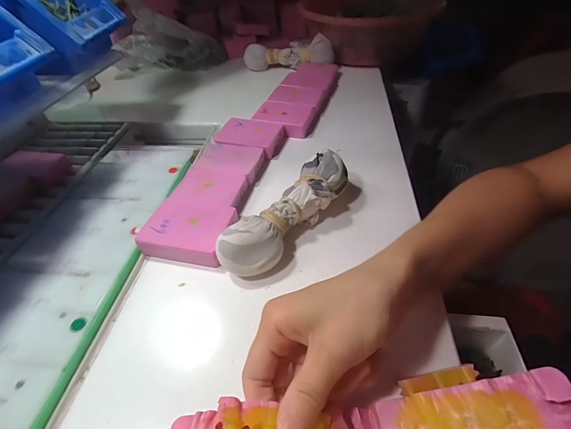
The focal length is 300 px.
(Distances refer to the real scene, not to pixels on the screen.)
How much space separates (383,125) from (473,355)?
0.983ft

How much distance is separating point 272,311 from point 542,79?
0.922 metres

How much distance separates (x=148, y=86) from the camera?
1.874 feet

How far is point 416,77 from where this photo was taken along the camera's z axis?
61.1 centimetres

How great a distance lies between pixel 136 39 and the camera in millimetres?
587

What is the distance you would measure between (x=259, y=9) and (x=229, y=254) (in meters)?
0.645

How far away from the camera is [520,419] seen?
0.148m

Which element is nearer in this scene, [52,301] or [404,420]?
[404,420]

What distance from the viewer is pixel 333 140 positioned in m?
0.406

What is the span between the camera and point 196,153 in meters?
0.397

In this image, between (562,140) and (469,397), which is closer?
(469,397)

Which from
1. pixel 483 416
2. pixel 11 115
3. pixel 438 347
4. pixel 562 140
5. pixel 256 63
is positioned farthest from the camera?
pixel 562 140

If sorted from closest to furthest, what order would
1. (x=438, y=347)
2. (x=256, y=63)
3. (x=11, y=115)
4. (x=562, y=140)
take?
1. (x=438, y=347)
2. (x=11, y=115)
3. (x=256, y=63)
4. (x=562, y=140)

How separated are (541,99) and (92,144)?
98.0cm

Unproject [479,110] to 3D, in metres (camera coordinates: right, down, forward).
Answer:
(0.515, -0.275, 0.804)

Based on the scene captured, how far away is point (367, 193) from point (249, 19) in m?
0.535

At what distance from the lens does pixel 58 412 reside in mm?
197

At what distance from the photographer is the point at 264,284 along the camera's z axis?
0.256 meters

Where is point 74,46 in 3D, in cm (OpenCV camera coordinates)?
(-20.7, -16.4, 29.7)

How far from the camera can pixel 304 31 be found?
2.180 feet

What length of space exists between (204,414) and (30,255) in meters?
0.241

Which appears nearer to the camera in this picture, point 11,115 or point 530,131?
point 11,115

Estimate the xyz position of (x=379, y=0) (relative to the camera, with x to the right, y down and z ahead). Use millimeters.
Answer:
(191, -436, 618)
